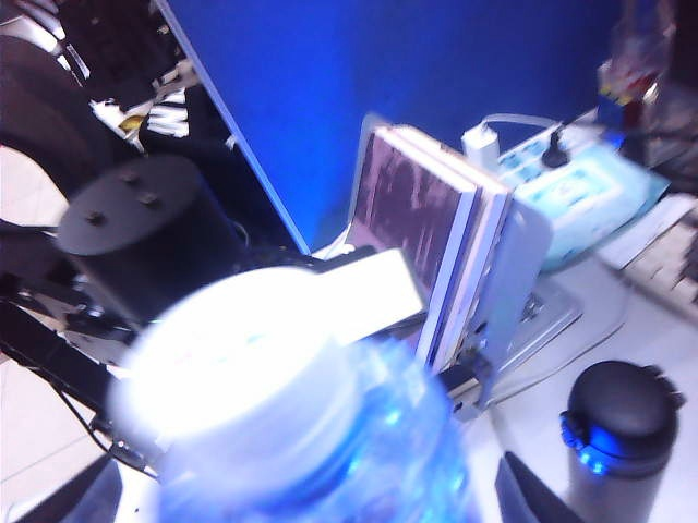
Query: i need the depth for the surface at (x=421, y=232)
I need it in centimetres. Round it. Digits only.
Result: 43
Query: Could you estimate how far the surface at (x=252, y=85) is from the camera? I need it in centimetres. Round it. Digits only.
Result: 61
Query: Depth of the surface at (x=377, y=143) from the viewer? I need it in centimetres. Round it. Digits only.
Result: 47
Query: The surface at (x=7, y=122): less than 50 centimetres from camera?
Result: nope
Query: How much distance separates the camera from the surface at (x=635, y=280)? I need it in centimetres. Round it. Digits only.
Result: 58
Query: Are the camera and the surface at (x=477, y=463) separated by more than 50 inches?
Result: nope
